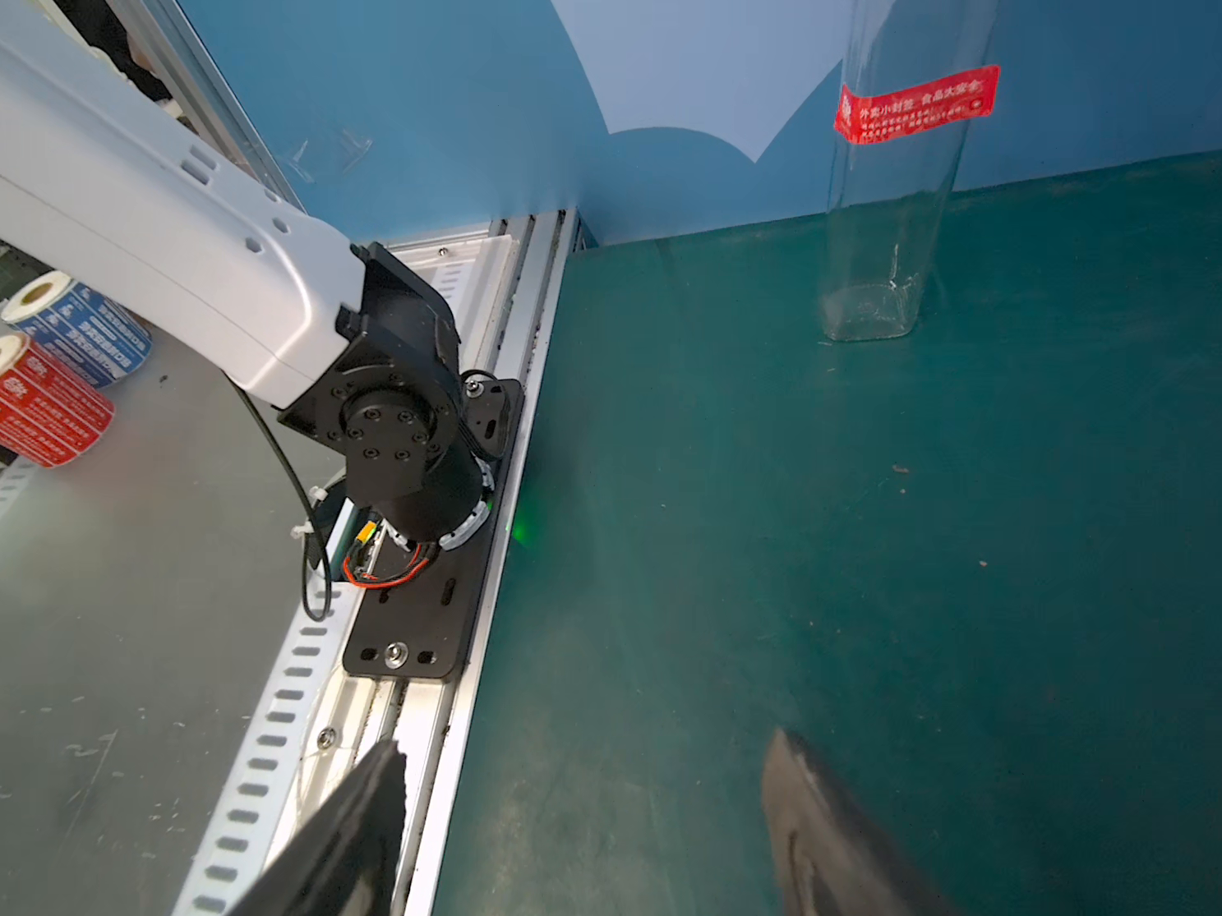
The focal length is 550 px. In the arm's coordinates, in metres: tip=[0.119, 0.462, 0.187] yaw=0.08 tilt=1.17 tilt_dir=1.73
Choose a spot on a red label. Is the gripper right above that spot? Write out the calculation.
Red label: pixel (872, 117)
Spot straight below the gripper: (662, 883)
Gap right in the image ≈ 0.138 m
Gap up in the image ≈ 0.268 m
Image right, in the arm's axes = (cos(yaw), sin(yaw)) = (cos(0.08), sin(0.08)) = (0.997, 0.080)
Image up, in the arm's axes = (-sin(yaw), cos(yaw)) = (-0.080, 0.997)
Move = gap right × image right + gap up × image up = 0.138 × (0.997, 0.080) + 0.268 × (-0.080, 0.997) = (0.116, 0.278) m
Target = tip + move = (0.119, 0.462) + (0.116, 0.278) = (0.235, 0.740) m
Length of the move = √(0.116² + 0.278²) = 0.301 m
Lined up (within 0.02 m)? 0.301 ≥ 0.02, so no
